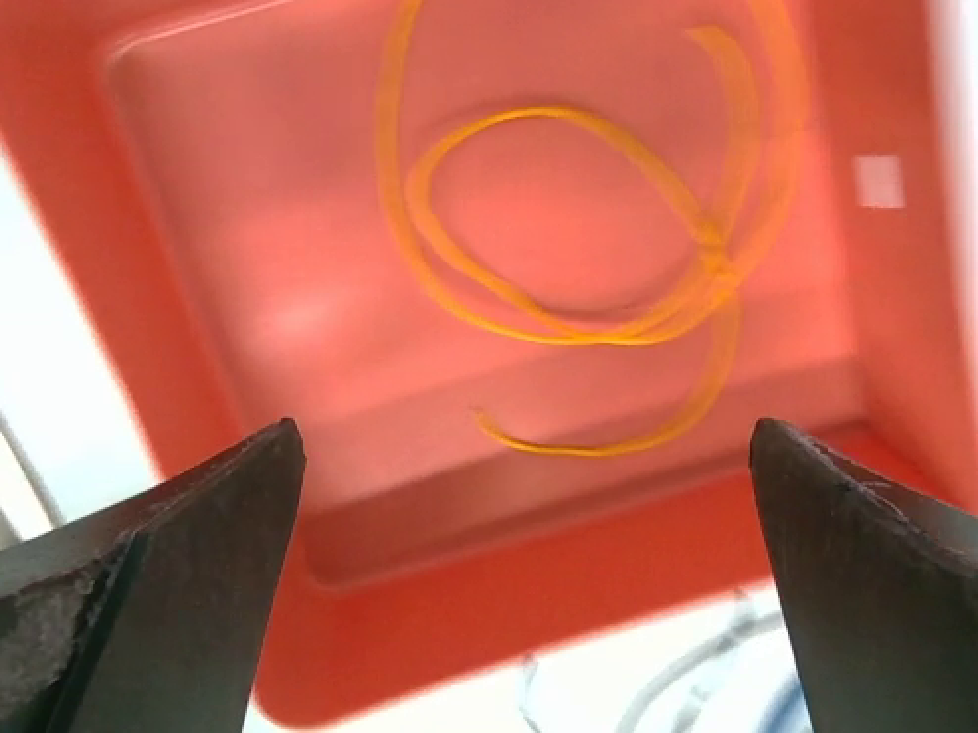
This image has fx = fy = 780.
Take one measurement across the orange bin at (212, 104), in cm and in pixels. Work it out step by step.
Actual size ≈ 19.7 cm
Edge pixels: (113, 364), (948, 154)
Apparent size = √((948 − 113)² + (364 − 154)²) = 861 px
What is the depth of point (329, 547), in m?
0.24
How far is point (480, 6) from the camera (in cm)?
20.6
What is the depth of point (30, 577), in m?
0.08
